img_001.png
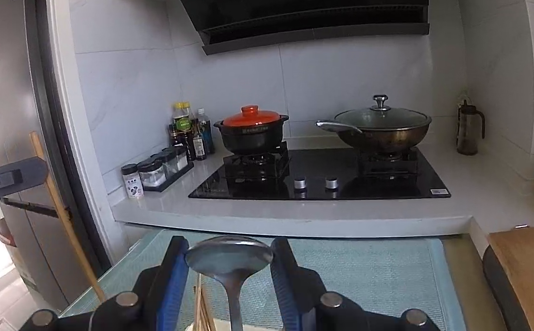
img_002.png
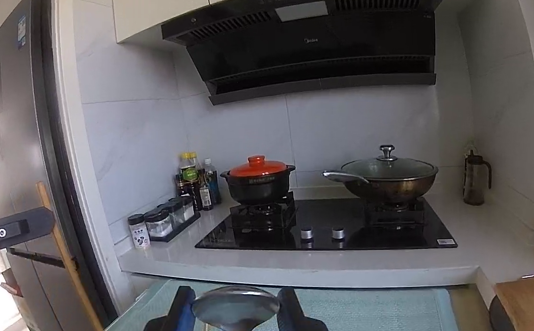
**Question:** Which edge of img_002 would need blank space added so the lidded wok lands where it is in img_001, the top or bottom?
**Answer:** bottom

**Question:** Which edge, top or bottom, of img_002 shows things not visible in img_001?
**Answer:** top

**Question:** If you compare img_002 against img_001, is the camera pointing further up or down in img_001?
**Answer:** down

